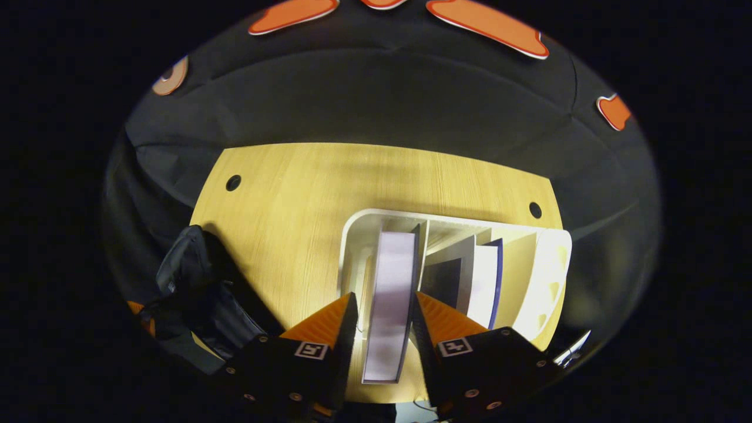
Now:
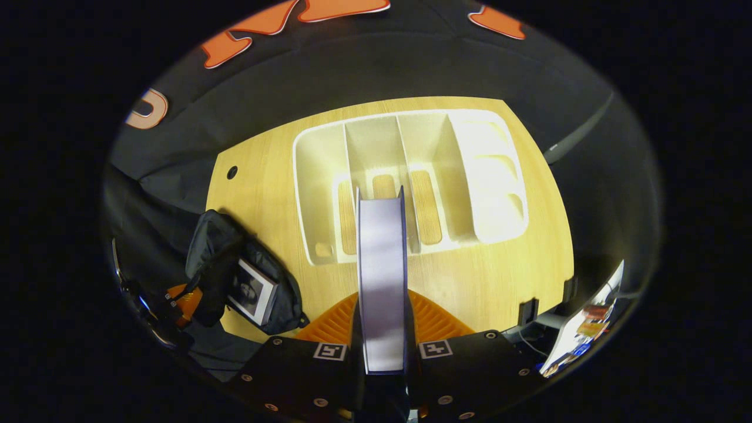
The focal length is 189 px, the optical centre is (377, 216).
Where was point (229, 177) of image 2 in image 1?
[228, 187]
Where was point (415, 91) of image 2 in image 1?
[478, 153]
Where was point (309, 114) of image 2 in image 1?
[347, 140]
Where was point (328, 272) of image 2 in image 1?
hidden
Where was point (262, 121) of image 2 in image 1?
[288, 130]
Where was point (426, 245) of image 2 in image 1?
hidden
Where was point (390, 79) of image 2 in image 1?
[466, 135]
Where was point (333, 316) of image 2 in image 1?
on the gripper
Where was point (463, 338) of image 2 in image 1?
on the gripper
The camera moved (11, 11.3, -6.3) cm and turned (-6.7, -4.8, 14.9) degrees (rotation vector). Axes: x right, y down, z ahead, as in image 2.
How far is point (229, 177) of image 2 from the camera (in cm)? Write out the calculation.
Match in image 1: (228, 187)
Lens distortion: too large to triangulate
Estimated depth ≈ 48.1 cm
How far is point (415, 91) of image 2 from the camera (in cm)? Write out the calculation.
Match in image 1: (478, 153)
Lens distortion: too large to triangulate
Estimated depth ≈ 40.1 cm
